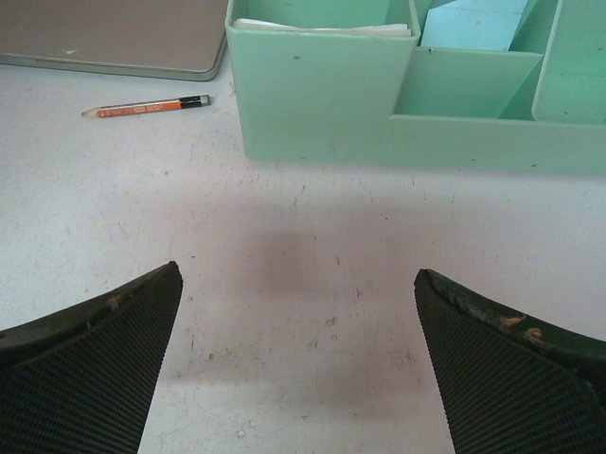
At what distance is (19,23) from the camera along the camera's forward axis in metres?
0.28

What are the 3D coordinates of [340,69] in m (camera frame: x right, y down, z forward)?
(0.018, -0.076, 0.175)

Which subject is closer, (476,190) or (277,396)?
(277,396)

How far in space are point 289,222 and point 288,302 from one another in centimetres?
4.8

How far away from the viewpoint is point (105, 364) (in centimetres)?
8.8

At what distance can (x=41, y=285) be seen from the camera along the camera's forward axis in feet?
0.64

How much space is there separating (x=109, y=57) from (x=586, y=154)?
0.32 m

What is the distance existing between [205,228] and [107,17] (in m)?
0.20

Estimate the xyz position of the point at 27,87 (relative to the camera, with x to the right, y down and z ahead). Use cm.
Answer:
(-19.2, -10.1, 26.1)

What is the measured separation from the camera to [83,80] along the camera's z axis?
26.6 cm

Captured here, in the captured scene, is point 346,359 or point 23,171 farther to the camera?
point 23,171

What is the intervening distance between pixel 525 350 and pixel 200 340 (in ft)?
0.50

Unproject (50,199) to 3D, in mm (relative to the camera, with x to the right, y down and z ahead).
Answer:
(-149, -19, 220)

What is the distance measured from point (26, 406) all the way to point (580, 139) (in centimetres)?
27.1

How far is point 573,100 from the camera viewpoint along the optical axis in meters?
0.23

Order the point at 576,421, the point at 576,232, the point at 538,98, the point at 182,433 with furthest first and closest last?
the point at 576,232 → the point at 538,98 → the point at 182,433 → the point at 576,421

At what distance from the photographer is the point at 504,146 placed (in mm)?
220

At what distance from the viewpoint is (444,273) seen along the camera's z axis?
0.687 feet

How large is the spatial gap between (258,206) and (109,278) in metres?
0.09

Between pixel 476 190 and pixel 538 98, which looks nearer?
pixel 538 98

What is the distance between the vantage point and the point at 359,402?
0.18m

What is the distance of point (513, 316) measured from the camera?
84 millimetres

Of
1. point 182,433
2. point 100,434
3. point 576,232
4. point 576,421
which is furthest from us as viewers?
point 576,232
